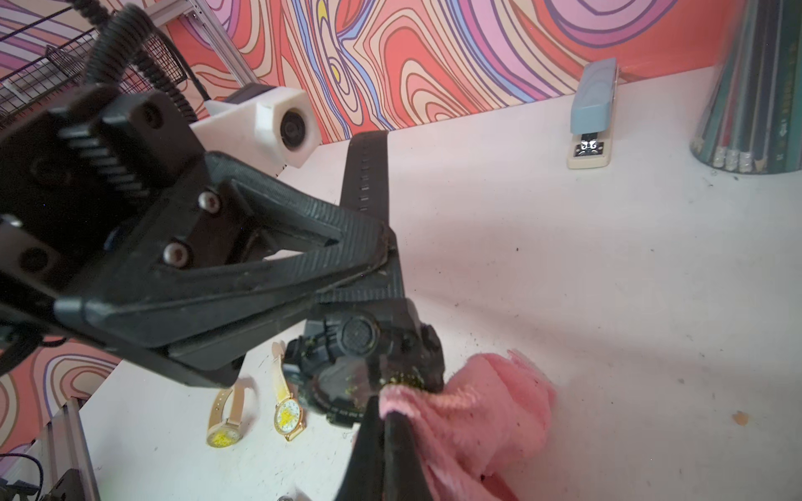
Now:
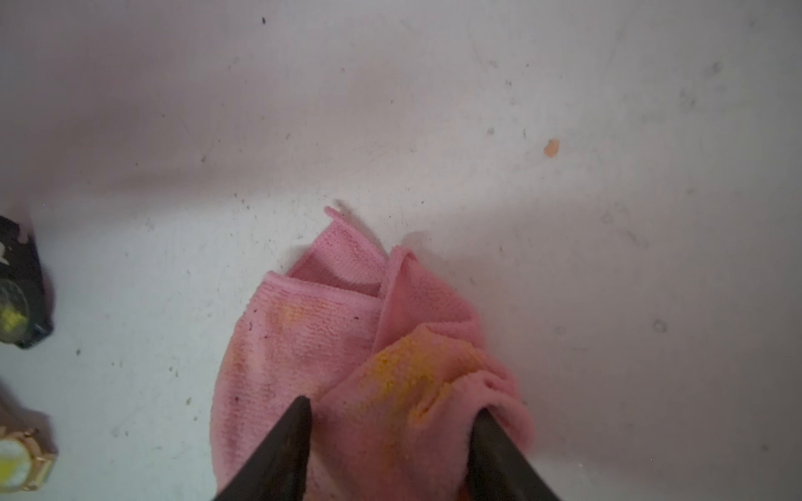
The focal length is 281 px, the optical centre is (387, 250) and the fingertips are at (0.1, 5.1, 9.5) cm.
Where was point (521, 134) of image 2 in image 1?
[710, 395]
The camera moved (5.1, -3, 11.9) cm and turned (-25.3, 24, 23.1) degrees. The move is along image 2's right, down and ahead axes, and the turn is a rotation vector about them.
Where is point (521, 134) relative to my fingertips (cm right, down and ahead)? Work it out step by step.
Match in image 1: (710, 395)
Lens distortion: small, but non-square pixels can throw off triangulation
Estimated depth ≈ 12.4 cm
Right of the camera ≈ 5.9 cm
Down from the camera ≈ -4.8 cm
From the fingertips = (right, down, depth) - fingertips = (5.9, -4.8, 12.4) - (0.1, 5.1, 9.5) = (5.8, -9.9, 2.9) cm
Between the fingers? no
